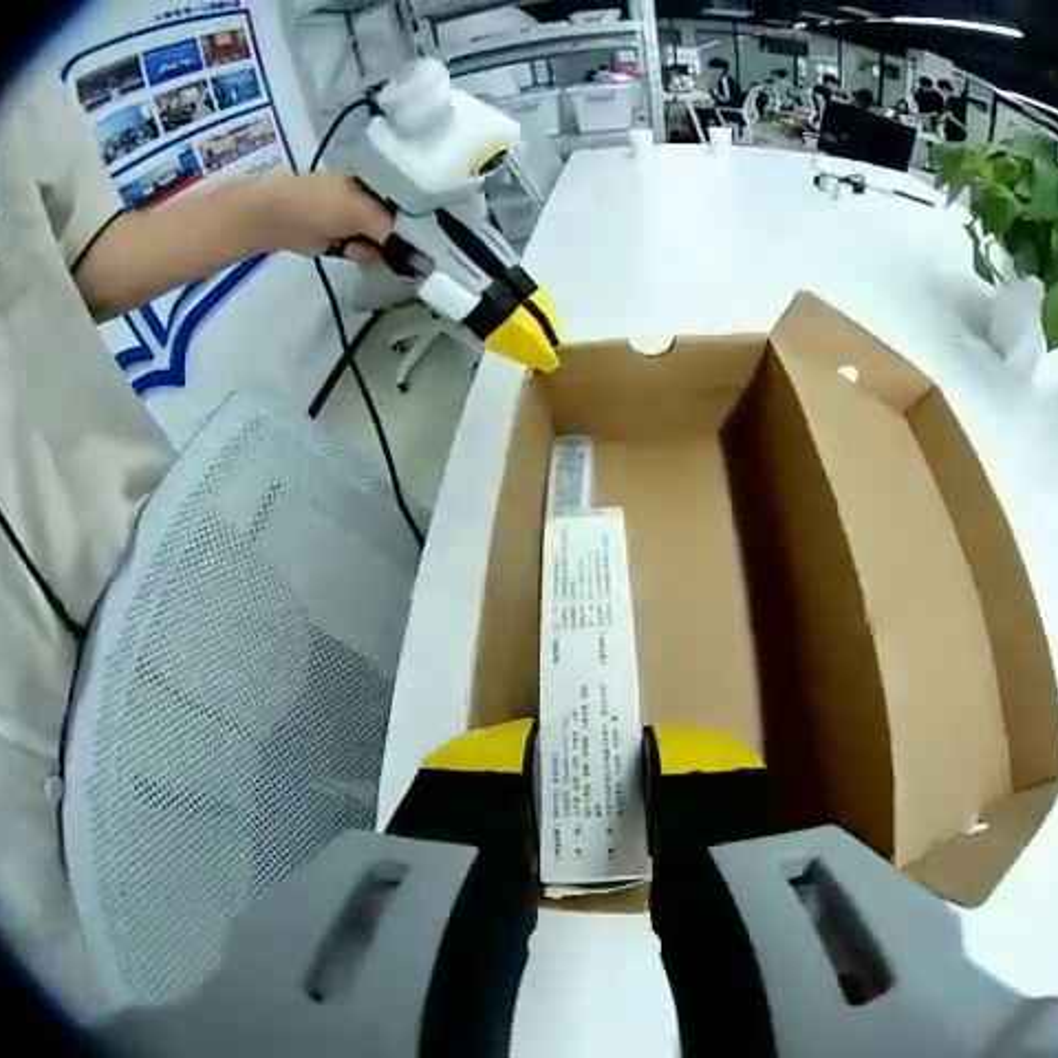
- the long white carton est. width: 2.5 cm.
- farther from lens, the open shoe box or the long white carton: The open shoe box.
